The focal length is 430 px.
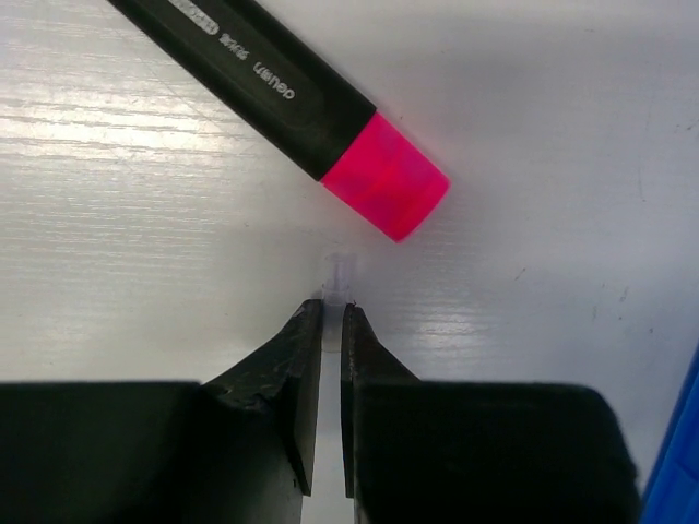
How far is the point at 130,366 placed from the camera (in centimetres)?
14.7

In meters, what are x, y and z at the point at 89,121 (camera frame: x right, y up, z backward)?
(-0.075, 0.041, -0.122)

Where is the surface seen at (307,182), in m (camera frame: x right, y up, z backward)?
(-0.013, 0.026, -0.135)

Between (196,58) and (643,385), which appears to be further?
(643,385)

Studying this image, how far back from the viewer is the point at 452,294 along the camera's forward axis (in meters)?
0.154

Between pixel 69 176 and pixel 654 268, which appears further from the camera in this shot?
pixel 654 268

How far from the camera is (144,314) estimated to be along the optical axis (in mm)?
142

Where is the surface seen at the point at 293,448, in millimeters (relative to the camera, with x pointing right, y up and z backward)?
(-10, -31, -72)

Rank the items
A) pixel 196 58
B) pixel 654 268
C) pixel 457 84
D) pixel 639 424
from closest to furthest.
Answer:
pixel 196 58
pixel 457 84
pixel 654 268
pixel 639 424

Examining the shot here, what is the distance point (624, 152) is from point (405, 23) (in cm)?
8.6

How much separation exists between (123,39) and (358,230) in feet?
0.282

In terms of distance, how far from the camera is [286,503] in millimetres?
77

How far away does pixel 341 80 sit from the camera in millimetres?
116

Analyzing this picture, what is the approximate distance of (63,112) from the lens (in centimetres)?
12.0

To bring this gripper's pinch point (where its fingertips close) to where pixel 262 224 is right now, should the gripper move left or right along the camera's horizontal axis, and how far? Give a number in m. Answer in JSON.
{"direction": "left", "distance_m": 0.022}

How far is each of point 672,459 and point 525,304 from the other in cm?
11.2

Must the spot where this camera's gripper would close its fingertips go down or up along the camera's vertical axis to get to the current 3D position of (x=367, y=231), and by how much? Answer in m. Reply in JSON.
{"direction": "up", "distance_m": 0.028}

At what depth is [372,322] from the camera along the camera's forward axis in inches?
6.03

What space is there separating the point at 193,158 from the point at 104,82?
31 mm

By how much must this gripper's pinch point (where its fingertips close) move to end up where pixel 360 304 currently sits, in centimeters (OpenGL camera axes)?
(1.0, 0.3, -0.1)

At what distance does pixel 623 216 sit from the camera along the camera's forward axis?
152 millimetres

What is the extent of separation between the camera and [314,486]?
6.86 inches

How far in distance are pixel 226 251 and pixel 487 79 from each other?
9.8cm

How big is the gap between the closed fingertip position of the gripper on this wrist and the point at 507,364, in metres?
0.073

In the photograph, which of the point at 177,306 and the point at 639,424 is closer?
the point at 177,306

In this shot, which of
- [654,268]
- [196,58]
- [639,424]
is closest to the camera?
[196,58]

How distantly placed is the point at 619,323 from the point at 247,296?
0.143m
